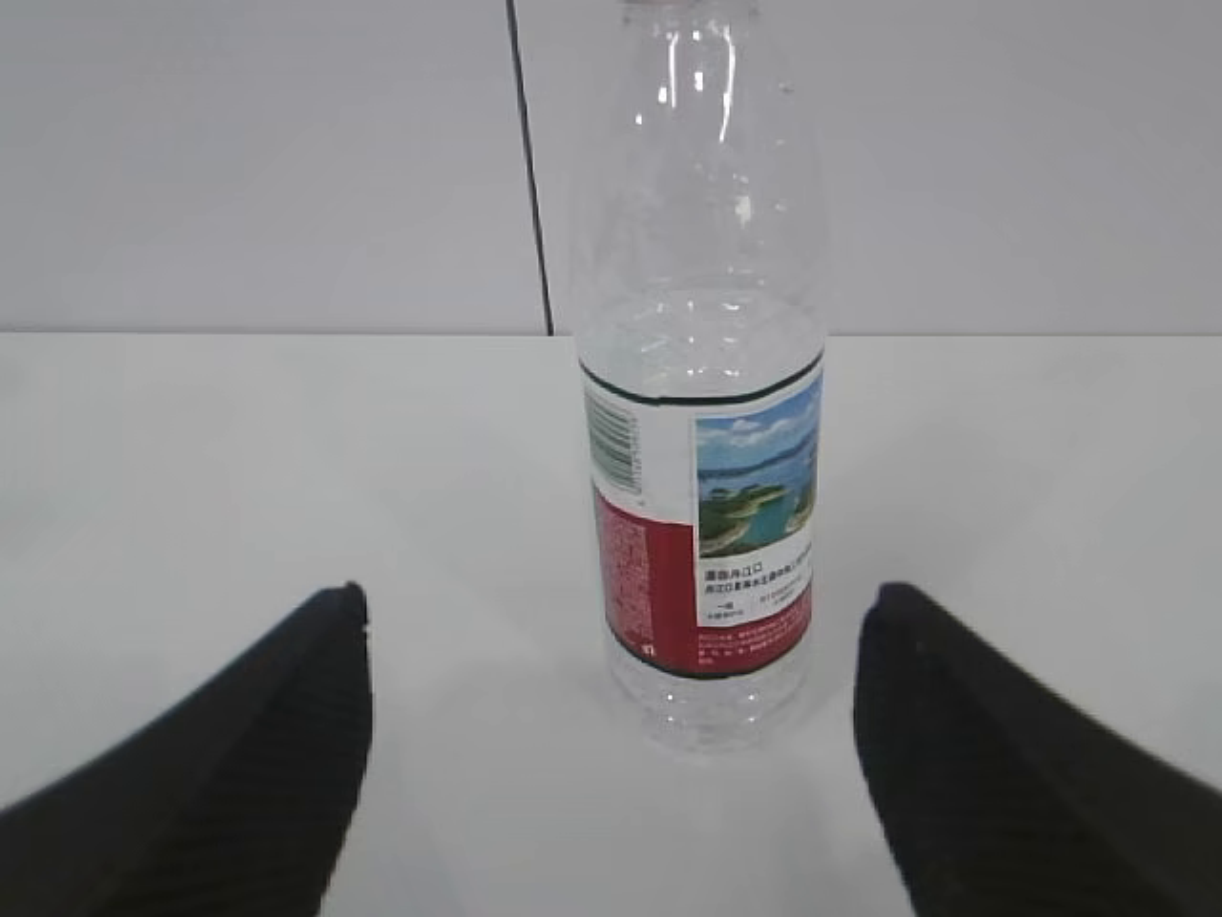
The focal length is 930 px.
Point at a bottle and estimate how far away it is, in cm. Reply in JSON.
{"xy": [697, 201], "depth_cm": 20.1}
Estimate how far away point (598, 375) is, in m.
0.225
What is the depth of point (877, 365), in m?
0.470
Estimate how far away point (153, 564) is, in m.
0.378
